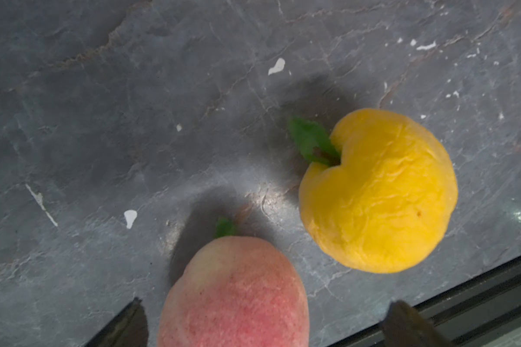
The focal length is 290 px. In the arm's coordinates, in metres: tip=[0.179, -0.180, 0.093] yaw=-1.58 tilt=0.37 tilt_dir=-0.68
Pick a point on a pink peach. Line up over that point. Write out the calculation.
Pink peach: pixel (233, 320)
Spot straight below the gripper: (231, 210)
Offset right in the image ≈ -0.007 m
Offset up in the image ≈ -0.022 m
Image right, in the arm's axes = (cos(yaw), sin(yaw)) = (cos(-1.58), sin(-1.58)) = (-0.009, -1.000)
Image up, in the arm's axes = (-sin(yaw), cos(yaw)) = (1.000, -0.009)
Move = offset right × image right + offset up × image up = -0.007 × (-0.009, -1.000) + (-0.022) × (1.000, -0.009) = (-0.022, 0.007) m
Goal = tip + move = (0.179, -0.180) + (-0.022, 0.007) = (0.157, -0.173) m
Length of the move = √((-0.022)² + 0.007²) = 0.023 m
Lined up already (within 0.02 m)? 0.023 ≥ 0.02, so no
